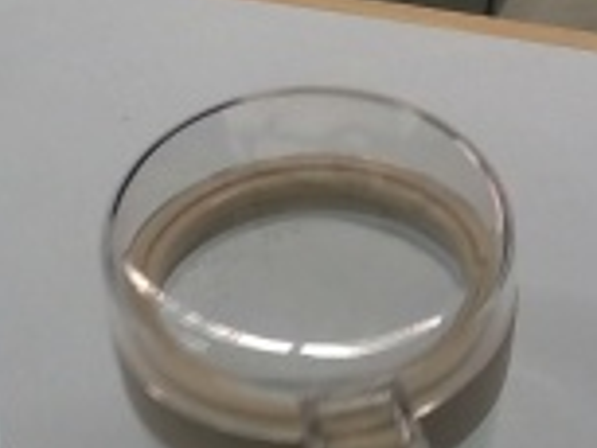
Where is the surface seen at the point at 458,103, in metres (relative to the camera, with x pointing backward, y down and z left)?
(-0.386, -0.053, -0.071)

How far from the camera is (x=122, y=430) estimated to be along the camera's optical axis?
0.254m

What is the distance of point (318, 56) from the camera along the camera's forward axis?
0.425 m

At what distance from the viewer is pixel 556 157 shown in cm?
35.0

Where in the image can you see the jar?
[306, 294]

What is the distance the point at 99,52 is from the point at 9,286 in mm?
176

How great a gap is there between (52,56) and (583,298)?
292 millimetres

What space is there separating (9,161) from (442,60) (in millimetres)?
207

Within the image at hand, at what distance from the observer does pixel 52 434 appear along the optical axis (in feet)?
0.836

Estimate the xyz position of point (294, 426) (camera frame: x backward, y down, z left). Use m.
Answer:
(-0.143, 0.035, 0.001)

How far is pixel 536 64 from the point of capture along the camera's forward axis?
1.339 ft

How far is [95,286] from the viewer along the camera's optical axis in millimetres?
306

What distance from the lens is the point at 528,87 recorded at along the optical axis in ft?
1.288

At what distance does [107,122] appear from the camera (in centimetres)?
39.0
